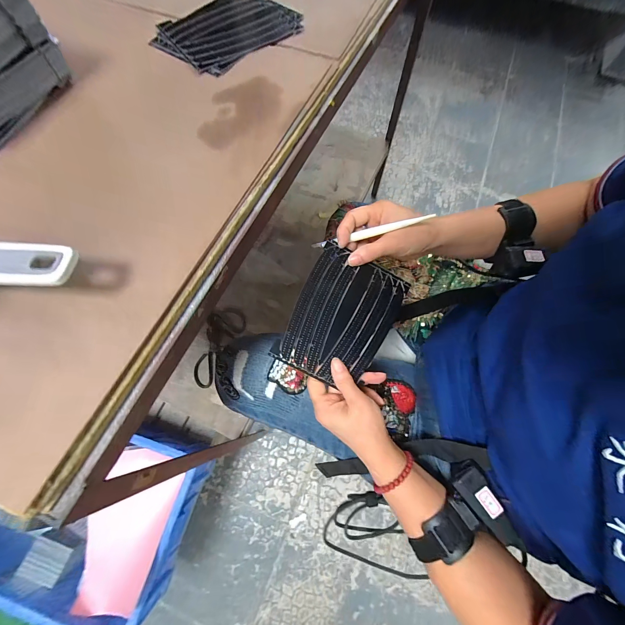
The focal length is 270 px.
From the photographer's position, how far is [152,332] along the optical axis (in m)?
0.225

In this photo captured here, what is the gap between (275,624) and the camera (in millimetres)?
754

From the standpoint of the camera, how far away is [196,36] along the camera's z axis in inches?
14.23

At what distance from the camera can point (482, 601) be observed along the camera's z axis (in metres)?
0.246

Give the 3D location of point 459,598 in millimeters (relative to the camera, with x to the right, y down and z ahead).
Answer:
(137, 266, 254)

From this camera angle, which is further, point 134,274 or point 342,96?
point 342,96

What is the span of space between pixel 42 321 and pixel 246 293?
572 millimetres

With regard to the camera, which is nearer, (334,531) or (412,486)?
(412,486)

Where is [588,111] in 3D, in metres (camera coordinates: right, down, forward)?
(1.260, -0.919, 1.246)

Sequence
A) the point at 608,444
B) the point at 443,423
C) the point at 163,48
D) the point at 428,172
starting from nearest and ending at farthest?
the point at 608,444 → the point at 443,423 → the point at 163,48 → the point at 428,172

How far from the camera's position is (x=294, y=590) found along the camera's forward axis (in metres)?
0.777

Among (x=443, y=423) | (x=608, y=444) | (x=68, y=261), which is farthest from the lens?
(x=443, y=423)

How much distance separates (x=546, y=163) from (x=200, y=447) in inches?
68.76

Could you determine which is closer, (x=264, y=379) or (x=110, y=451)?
(x=110, y=451)

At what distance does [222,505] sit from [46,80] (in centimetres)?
100.8

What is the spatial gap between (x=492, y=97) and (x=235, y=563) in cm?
221.6

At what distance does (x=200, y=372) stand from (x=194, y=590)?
2.088 ft

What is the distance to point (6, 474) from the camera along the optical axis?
0.186m

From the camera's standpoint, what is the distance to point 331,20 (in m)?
0.380

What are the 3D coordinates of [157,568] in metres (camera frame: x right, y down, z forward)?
(-0.310, 0.512, 0.545)

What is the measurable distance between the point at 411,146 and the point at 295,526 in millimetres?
1556

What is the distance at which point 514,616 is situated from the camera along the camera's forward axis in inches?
9.14

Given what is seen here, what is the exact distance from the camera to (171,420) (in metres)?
0.782
